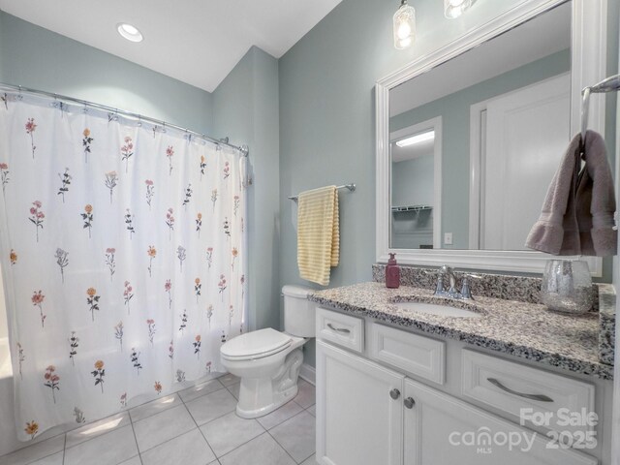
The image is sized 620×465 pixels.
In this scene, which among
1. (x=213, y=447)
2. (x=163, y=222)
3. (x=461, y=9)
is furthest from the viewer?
(x=163, y=222)

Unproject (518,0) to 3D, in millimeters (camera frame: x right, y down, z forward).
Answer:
(828, -920, 979)

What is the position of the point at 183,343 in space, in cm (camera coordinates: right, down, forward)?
(-88, 77, 172)

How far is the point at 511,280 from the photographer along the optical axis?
3.18ft

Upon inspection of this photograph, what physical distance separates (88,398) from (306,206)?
1.71 metres

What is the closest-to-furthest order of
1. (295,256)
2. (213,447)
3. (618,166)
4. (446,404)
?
(618,166) → (446,404) → (213,447) → (295,256)

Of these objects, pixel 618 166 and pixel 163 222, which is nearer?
pixel 618 166

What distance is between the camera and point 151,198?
5.26 ft

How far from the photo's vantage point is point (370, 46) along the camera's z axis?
4.86ft

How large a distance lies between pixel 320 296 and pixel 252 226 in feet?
3.79

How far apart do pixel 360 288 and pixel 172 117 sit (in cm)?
241

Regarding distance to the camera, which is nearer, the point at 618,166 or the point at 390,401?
the point at 618,166

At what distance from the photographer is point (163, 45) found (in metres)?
2.00

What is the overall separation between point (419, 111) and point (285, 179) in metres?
1.16

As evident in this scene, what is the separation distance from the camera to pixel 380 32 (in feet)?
4.69

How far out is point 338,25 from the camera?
166 cm

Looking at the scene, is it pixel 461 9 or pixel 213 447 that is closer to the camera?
pixel 461 9

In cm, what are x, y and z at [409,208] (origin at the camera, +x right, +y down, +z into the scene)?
(53, -13, 133)

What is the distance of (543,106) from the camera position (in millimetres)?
926

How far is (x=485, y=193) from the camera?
1.07m

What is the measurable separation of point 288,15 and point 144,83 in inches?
57.0

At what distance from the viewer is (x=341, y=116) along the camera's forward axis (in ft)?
5.44

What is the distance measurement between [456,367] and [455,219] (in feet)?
2.28
